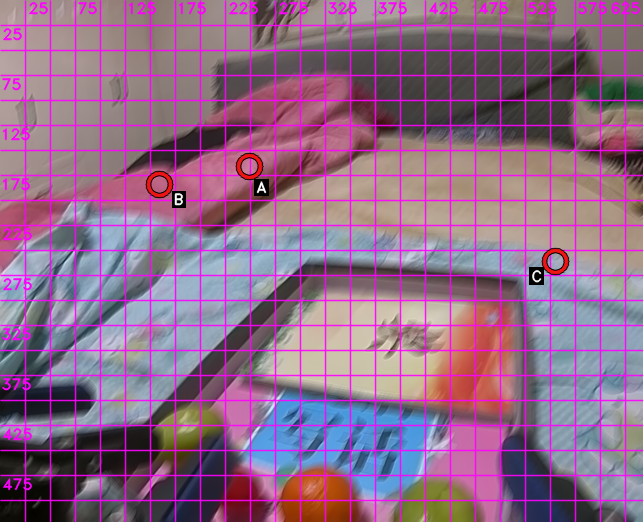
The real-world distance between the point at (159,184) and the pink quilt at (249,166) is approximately 21 cm.
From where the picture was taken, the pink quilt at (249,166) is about 83 cm away.
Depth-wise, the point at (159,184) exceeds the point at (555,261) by 32 cm.
